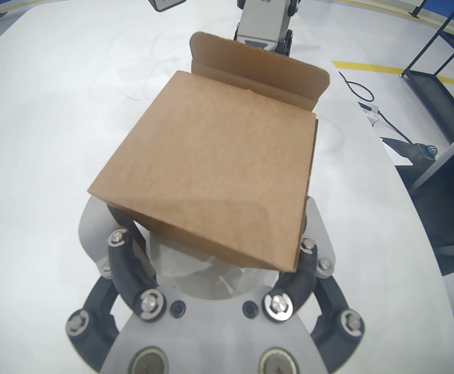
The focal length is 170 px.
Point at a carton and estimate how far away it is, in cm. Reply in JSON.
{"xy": [212, 171], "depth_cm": 8.3}
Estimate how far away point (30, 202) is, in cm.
13.4
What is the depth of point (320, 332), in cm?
6.5
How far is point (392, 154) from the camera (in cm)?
49.6
